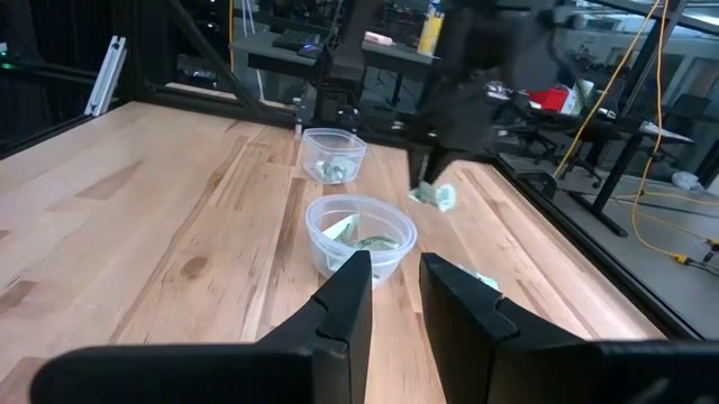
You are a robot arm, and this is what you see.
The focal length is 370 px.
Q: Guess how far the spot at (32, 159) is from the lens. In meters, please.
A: 0.43 m
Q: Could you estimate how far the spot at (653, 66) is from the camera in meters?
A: 2.76 m
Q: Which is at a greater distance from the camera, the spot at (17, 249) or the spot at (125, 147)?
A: The spot at (125, 147)
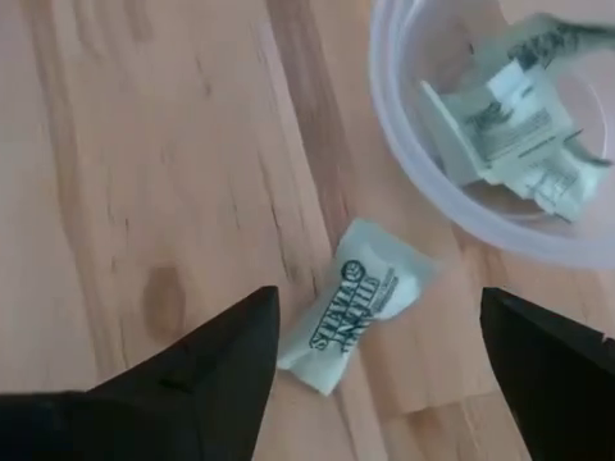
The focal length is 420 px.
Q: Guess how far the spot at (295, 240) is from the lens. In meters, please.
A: 0.16 m
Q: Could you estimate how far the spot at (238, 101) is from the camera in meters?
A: 0.17 m
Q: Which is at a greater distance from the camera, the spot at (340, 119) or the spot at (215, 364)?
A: The spot at (340, 119)
